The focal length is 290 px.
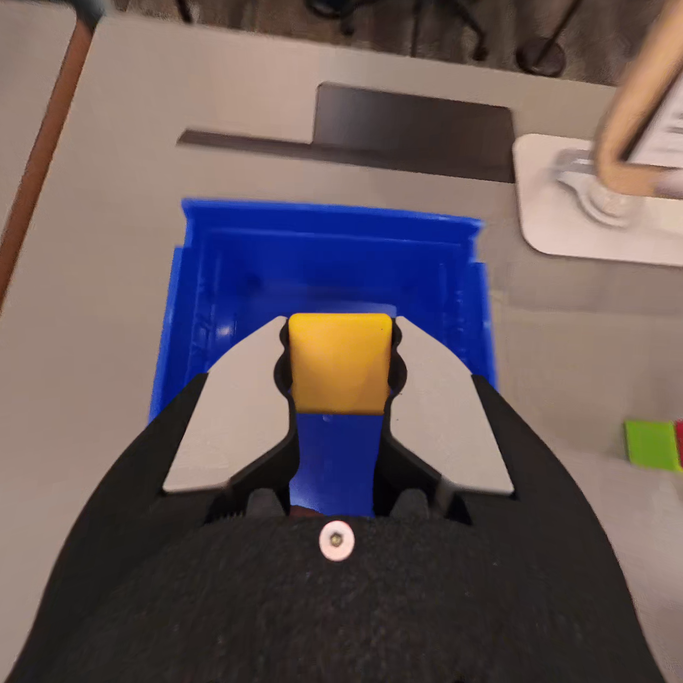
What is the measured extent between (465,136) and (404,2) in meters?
1.753

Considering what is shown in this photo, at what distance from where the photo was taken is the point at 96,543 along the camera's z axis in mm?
52

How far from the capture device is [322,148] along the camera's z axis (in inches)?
13.23

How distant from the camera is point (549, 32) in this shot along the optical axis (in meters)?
1.447

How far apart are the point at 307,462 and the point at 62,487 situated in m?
0.205

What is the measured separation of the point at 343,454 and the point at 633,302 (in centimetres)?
36.4

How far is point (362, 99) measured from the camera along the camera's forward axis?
0.357 m

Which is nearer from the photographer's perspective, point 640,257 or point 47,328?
point 47,328

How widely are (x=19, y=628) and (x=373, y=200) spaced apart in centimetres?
48.4

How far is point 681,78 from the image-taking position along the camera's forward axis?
163mm

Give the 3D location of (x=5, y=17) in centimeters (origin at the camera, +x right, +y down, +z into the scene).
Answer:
(-40.5, -39.1, 34.6)

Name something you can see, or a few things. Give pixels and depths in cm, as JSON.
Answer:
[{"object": "grey table", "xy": [111, 221], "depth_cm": 29.6}, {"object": "yellow cube", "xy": [339, 364], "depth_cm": 11.4}, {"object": "green cube", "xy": [650, 451], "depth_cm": 26.4}, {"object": "blue bin", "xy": [325, 255], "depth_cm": 24.7}]

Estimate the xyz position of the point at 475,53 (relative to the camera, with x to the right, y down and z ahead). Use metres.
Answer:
(0.627, -1.351, 1.346)

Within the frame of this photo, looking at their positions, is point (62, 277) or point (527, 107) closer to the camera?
point (62, 277)

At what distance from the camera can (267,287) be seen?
290mm

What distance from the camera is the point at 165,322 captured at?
0.175m

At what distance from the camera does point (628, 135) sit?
18.2 centimetres

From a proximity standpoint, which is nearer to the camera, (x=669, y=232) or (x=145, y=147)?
(x=145, y=147)
